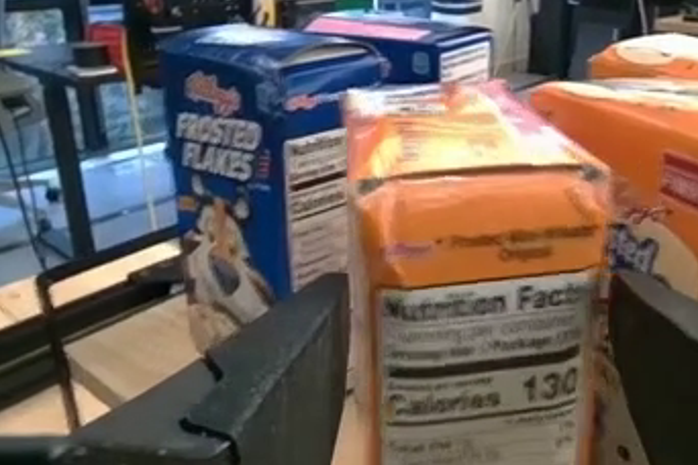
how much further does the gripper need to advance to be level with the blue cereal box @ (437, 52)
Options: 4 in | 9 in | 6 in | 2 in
6 in
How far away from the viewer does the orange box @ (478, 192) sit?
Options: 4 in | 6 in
4 in
